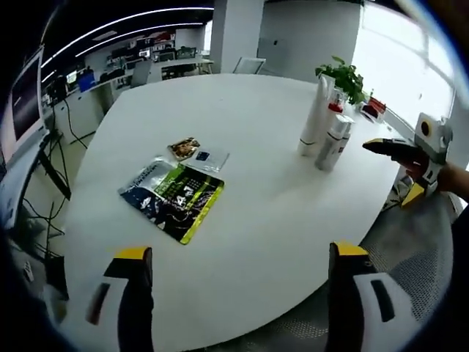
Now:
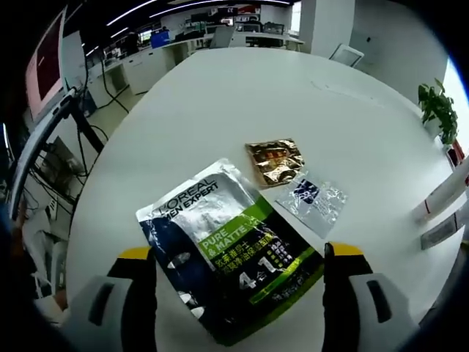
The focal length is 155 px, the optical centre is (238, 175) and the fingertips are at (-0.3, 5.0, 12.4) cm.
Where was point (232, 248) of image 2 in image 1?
[170, 187]
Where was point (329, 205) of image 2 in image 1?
[217, 158]
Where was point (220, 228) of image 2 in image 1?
[162, 181]
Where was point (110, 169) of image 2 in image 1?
[89, 181]
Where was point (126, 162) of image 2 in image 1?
[99, 173]
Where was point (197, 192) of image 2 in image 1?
[148, 171]
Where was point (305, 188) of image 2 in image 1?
[201, 155]
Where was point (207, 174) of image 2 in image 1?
[151, 163]
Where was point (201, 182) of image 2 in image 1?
[148, 167]
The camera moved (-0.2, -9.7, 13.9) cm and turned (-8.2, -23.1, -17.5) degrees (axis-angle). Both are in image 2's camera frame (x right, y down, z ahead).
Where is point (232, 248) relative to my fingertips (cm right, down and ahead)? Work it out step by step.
In image 1: (170, 187)
Lens distortion: small
Corrected for the turn = (170, 187) rotated by (8.2, 23.1, 17.5) degrees = (238, 154)
Disparity in y = 154 − 248 = -94 px
Pixels from centre = 154 − 175 = -21 px
Depth = (focal length × move down − pixels from centre × move ahead) / disparity = (155 × (-9.7) − (-21) × 13.9) / (-94) = (-1503.5 − (-291.9)) / (-94) = -1211.6 / (-94) = 12.9 cm
Right of the camera ≈ -0.5 cm
Down from the camera ≈ 6.6 cm
Offset = (right, down, depth) − fingertips = (-0.5, 6.6, 12.9) − (-0.3, 5.0, 12.4) = (-0.2, 1.6, 0.5) cm
Between the fingers? maybe
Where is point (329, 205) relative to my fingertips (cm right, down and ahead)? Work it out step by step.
In image 1: (217, 158)
Lens distortion: too large to triangulate
Estimated depth ≈ 14.1 cm
Right of the camera ≈ 9.6 cm
Down from the camera ≈ 3.2 cm
Offset = (right, down, depth) − fingertips = (9.6, 3.2, 14.1) − (-0.3, 5.0, 12.4) = (9.9, -1.8, 1.7) cm
Between the fingers? no
